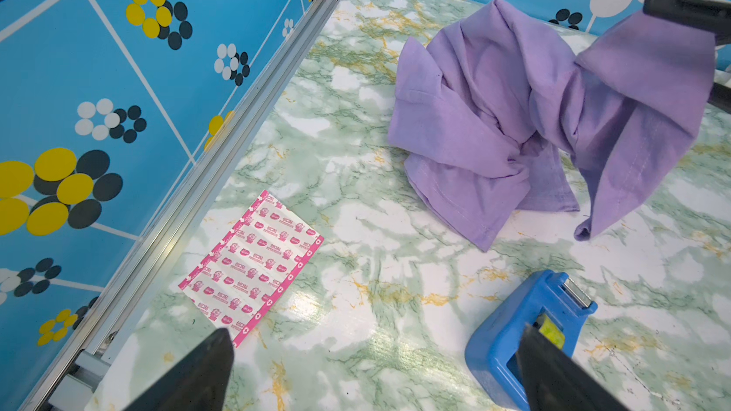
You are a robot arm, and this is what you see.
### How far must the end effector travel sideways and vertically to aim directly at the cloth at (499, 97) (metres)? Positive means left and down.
-0.131, -0.024

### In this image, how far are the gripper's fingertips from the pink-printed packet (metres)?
0.238

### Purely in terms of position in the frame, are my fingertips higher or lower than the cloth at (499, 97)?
lower

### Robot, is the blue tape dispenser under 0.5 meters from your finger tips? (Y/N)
Y

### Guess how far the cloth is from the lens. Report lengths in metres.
0.292

